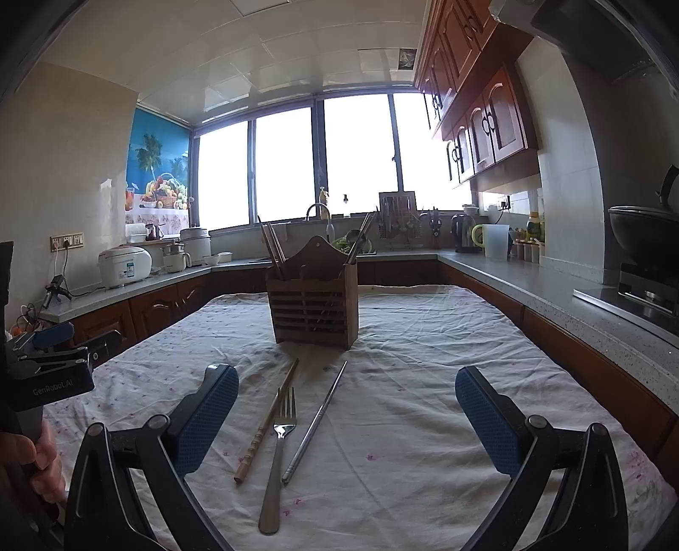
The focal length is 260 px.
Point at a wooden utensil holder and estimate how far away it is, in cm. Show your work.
Position in the image: (314, 308)
Opposite edges: (312, 237), (312, 343)
Span in pixels = 343 - 237 = 106 px
True span ≈ 19.0 cm
Distance = focal length * true span / span in pixels = 260 * 19.0 / 106 = 46.6 cm
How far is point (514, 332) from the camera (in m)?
0.393
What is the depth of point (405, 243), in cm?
178.7
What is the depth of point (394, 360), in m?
0.370
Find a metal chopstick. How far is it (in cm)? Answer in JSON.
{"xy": [329, 396], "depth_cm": 28.8}
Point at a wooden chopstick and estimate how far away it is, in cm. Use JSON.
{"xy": [244, 467], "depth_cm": 17.3}
